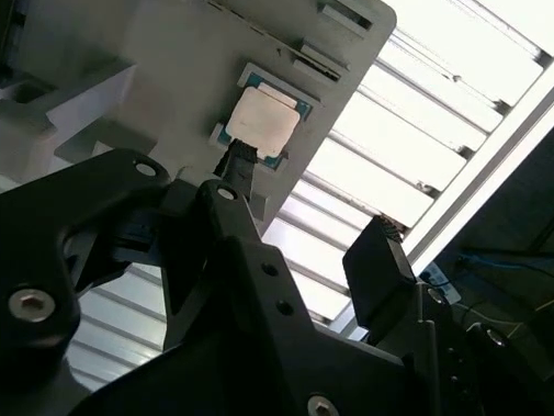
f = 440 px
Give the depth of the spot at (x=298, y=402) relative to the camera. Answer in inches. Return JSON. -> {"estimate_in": 2.4}
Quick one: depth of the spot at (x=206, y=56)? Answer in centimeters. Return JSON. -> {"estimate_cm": 30.0}
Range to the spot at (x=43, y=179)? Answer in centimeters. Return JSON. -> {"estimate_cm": 8.9}
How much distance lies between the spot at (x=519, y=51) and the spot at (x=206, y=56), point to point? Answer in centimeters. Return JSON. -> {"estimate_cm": 21.6}
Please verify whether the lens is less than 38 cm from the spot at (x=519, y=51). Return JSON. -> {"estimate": true}
